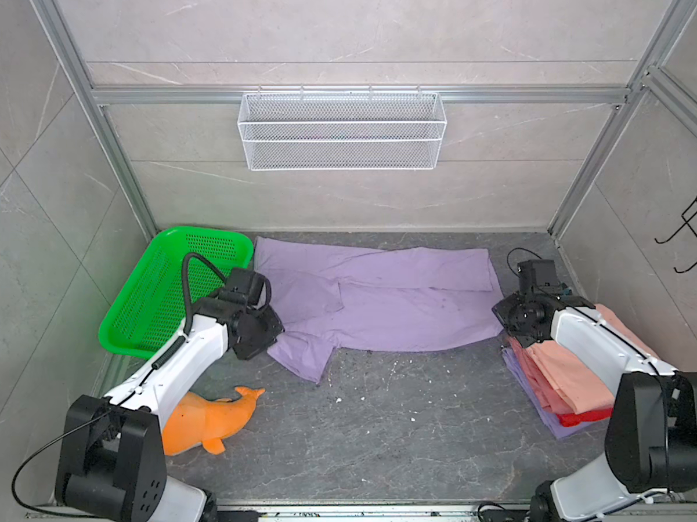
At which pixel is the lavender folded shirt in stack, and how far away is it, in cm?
(563, 434), 85.8 cm
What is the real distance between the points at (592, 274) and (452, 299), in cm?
38.9
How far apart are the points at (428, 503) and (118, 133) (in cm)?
105.9
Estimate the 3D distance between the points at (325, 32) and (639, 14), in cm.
61.2
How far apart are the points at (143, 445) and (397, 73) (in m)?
0.837
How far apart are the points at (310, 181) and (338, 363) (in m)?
0.493
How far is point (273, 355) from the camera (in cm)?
89.9
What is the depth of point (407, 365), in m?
0.966
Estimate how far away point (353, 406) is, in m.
0.901
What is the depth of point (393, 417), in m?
0.887
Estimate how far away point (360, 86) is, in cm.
92.0
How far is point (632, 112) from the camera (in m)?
0.954
